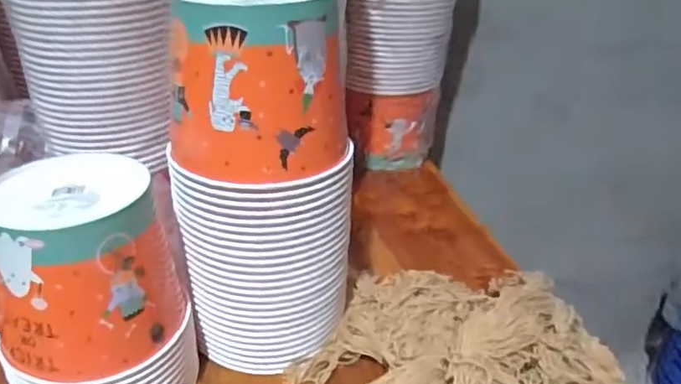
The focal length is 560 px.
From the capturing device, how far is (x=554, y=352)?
532mm

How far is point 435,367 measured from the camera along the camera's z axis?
478mm

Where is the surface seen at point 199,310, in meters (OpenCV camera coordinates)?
(-0.136, 0.114, 0.521)

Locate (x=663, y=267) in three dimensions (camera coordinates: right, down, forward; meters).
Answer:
(0.711, 0.171, 1.356)

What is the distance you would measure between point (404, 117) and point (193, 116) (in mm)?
522

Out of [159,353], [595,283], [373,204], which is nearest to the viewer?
[159,353]

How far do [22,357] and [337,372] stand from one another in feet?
0.928

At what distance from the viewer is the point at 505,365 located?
0.493 meters

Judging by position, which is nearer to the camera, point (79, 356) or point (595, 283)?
point (79, 356)

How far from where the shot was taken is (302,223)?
51.3cm

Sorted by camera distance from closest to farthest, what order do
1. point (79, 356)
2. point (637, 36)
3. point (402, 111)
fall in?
point (79, 356) < point (402, 111) < point (637, 36)

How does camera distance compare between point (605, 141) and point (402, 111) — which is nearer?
point (402, 111)

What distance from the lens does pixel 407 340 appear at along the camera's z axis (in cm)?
50.9

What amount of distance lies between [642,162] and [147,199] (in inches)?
44.42

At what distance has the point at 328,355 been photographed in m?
0.546

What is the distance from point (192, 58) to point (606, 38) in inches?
37.90

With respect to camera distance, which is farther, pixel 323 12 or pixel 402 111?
pixel 402 111

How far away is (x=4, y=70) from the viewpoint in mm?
662

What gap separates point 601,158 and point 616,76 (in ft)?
0.542

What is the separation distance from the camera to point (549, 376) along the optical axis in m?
0.520

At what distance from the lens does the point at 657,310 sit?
1.380 metres

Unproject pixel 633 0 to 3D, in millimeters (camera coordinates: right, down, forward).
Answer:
(523, -345, 1120)

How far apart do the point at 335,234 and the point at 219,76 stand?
0.189 meters
